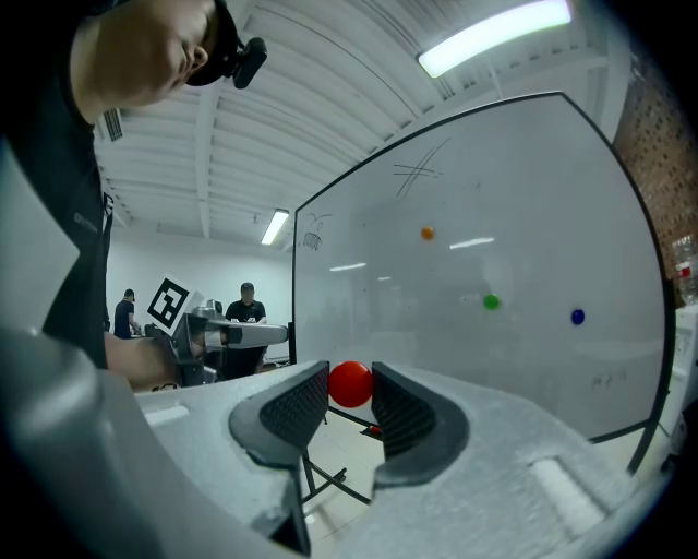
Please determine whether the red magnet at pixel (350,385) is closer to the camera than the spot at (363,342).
yes
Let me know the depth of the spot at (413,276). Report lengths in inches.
That's 15.2in.
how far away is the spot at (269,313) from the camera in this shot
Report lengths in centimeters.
It's about 336.3cm away.
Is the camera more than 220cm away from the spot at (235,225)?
yes
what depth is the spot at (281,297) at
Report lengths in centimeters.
It's roughly 360.3cm from the lens.
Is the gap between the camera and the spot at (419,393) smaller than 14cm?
yes
